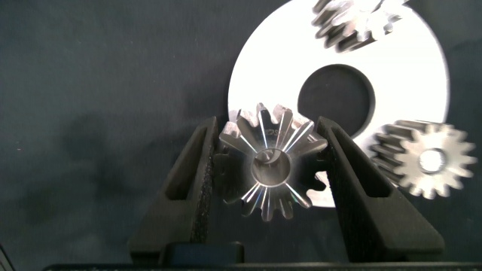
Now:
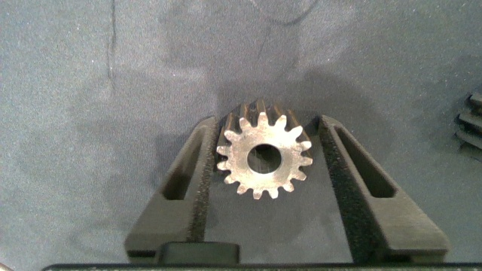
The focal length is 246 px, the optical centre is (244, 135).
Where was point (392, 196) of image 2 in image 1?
on the gripper
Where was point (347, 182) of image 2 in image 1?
on the gripper
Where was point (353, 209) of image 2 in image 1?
on the gripper
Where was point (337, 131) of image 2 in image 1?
on the gripper
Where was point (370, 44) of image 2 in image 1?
out of view
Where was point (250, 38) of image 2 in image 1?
out of view
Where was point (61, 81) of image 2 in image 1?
out of view
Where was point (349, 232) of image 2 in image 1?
on the gripper
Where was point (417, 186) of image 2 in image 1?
out of view
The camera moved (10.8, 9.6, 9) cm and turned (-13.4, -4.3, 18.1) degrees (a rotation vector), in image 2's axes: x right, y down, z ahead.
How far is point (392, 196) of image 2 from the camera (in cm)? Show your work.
Same point in image 1: it moves with the camera, so can't triangulate
Depth by eye ~ 7.7 cm
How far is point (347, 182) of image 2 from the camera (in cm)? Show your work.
Same point in image 1: it moves with the camera, so can't triangulate
Depth by eye ~ 8.8 cm
